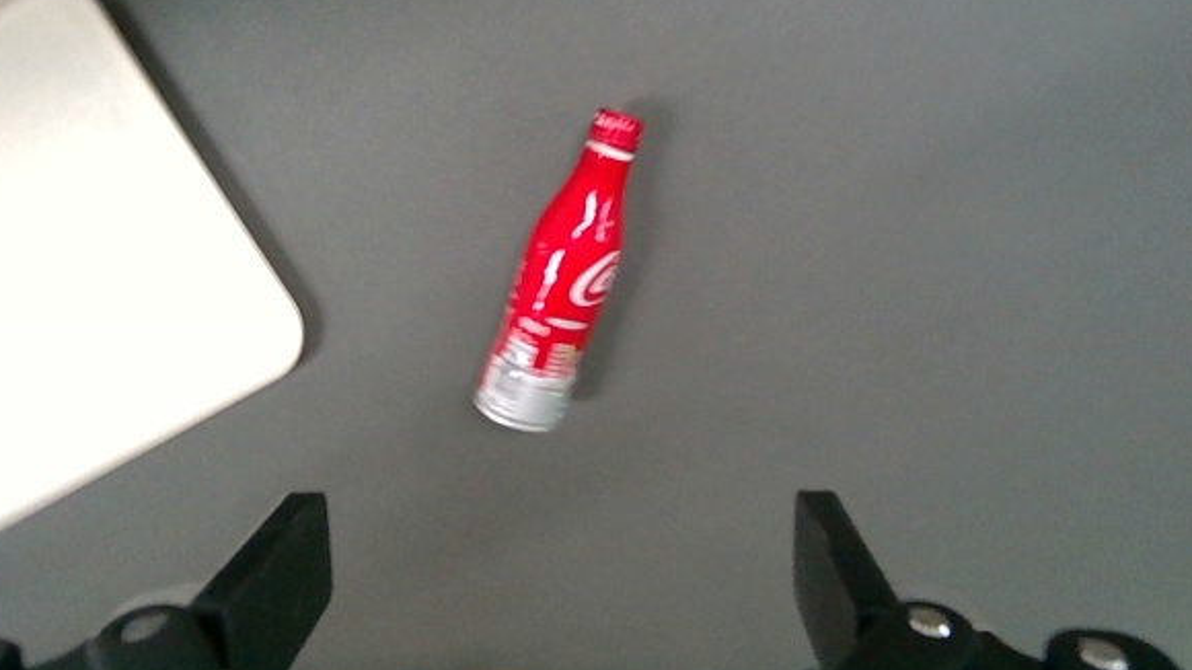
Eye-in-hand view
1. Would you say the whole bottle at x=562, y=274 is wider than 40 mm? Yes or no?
Yes.
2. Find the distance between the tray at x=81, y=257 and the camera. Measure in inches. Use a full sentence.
The tray at x=81, y=257 lies at roughly 19.0 in from the camera.
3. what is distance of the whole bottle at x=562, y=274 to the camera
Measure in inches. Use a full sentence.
The distance between the lens and the whole bottle at x=562, y=274 is 16.5 in.
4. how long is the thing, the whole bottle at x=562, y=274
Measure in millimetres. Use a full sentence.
The length of the whole bottle at x=562, y=274 is about 185 mm.
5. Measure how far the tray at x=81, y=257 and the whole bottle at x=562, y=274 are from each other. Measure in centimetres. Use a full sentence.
distance from the tray at x=81, y=257 to the whole bottle at x=562, y=274 is roughly 30.5 cm
